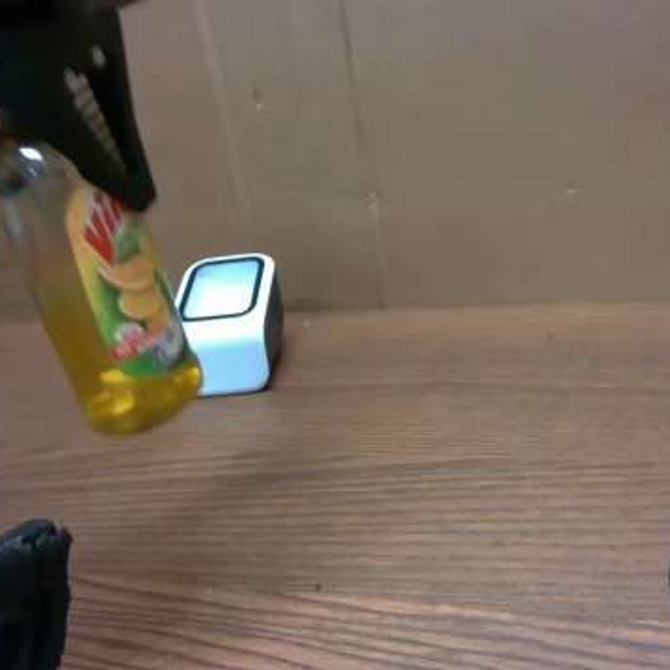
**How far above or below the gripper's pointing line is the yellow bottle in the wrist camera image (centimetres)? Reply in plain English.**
0.3 centimetres up in the tool frame.

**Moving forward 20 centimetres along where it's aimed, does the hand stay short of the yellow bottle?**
No

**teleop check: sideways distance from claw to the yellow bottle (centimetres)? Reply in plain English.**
Maybe 12.4 centimetres to the left.

